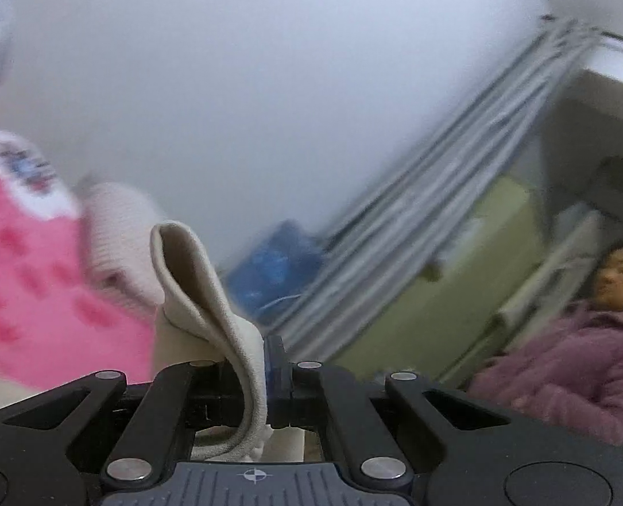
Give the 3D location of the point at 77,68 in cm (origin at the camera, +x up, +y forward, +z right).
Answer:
(60.3, 115.2, -74.0)

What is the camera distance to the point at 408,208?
1.735m

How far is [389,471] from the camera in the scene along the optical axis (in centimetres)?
6.3

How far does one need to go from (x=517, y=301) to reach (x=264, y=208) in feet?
4.818

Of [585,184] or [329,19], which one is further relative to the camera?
[585,184]

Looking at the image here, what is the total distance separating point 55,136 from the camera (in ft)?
4.016

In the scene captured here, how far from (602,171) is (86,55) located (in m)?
2.975

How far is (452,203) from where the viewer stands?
1.679 meters

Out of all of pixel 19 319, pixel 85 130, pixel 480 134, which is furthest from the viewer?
pixel 480 134

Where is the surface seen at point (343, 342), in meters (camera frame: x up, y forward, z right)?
(-0.355, 1.699, 0.132)

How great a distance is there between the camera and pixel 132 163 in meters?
1.406

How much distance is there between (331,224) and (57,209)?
1363 millimetres

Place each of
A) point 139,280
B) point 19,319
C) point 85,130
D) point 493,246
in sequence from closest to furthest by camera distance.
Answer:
point 19,319
point 139,280
point 85,130
point 493,246

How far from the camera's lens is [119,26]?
1.151 m

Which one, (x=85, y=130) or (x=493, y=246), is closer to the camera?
(x=85, y=130)

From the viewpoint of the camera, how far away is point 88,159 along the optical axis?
1.320m

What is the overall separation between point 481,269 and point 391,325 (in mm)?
531

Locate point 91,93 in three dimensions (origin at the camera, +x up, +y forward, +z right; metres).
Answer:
(0.530, 1.218, -0.713)

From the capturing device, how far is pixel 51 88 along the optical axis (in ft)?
3.748

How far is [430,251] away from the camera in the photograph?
1.681 meters

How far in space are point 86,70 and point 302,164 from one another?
90.2 cm

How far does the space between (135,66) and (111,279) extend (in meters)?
0.966

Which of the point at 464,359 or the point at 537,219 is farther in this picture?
the point at 464,359
